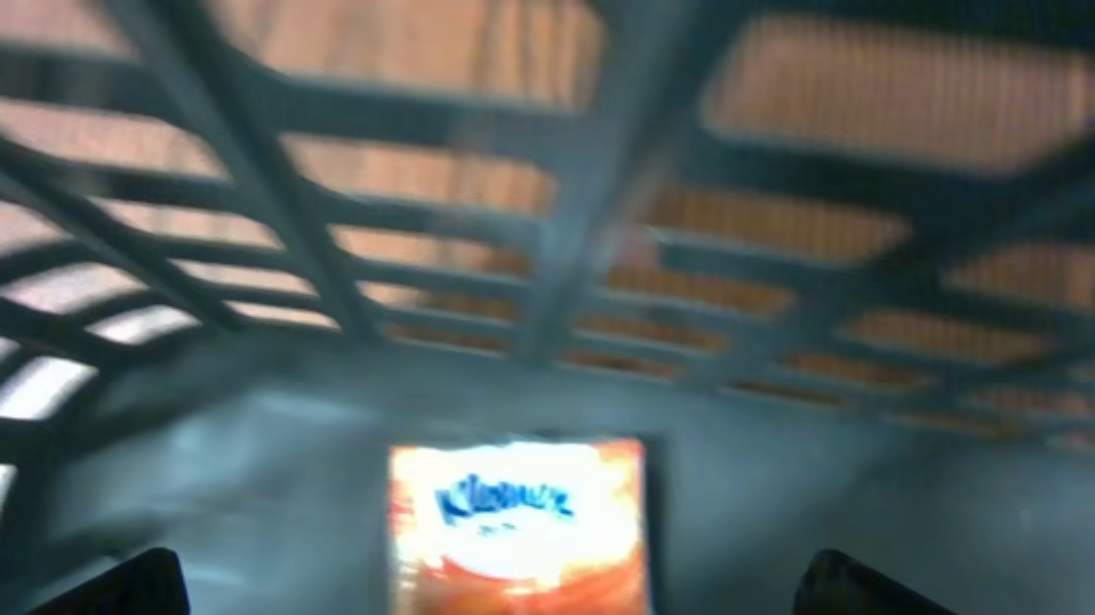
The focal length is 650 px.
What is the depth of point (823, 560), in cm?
9.0
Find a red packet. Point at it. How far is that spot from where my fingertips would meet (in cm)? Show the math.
Where the fingertips would meet: at (481, 587), depth: about 9.5 cm
Red packet: at (518, 580), depth: about 12.5 cm
Ahead = object depth - fingertip depth = 12.5 - 9.5 = 3.0 cm
Right of the fingertips: about 0.7 cm
Down from the fingertips: about 0.9 cm
Straight-line distance = sqrt(ahead^2 + right^2 + down^2) = sqrt(3.0^2 + 0.7^2 + 0.9^2) = 3.2 cm
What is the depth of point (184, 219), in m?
0.09
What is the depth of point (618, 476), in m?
0.13
